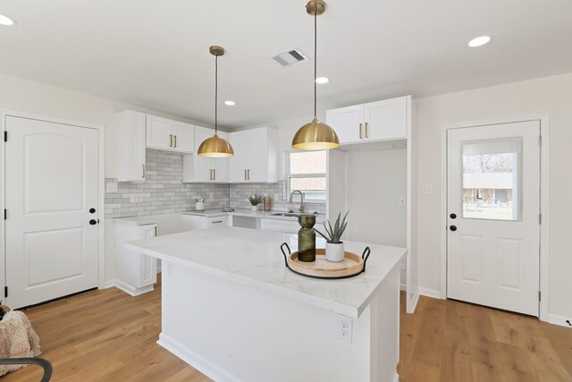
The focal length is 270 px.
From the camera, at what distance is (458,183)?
124 inches

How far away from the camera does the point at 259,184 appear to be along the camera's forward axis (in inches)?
194

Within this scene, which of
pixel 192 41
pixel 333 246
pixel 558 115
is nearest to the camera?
pixel 333 246

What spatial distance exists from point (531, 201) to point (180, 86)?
3.89m

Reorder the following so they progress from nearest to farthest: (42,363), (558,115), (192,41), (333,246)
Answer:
(42,363) → (333,246) → (192,41) → (558,115)

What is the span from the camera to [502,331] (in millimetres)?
2551

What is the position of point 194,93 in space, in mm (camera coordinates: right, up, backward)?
(-1083, 1151, -3246)

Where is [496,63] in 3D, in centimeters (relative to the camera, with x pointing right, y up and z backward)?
(187, 113, -244)

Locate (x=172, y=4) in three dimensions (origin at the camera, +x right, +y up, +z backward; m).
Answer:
(-0.70, 1.15, -1.71)

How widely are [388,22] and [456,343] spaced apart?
2608 millimetres

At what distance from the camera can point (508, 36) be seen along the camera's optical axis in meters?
2.01

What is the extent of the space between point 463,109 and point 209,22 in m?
2.82

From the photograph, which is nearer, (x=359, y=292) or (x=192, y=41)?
(x=359, y=292)

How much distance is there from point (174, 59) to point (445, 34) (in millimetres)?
2162

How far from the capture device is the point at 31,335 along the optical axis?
2201mm

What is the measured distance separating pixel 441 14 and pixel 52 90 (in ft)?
12.6

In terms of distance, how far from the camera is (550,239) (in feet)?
8.95

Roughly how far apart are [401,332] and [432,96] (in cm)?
261

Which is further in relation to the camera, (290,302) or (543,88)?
(543,88)

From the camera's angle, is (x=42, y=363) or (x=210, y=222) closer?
(x=42, y=363)

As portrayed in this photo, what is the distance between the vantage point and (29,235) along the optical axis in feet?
9.73

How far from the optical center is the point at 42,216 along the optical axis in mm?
3039

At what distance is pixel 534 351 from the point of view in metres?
2.25
